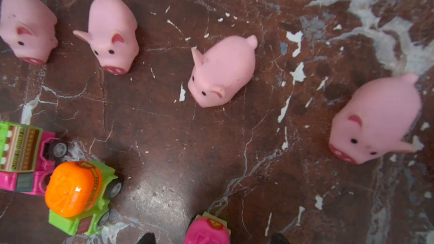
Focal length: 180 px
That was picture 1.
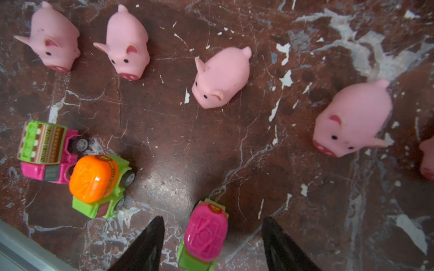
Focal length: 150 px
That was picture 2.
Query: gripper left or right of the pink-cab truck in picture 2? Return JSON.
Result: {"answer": "right"}
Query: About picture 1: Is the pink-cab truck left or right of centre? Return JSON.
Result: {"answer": "left"}
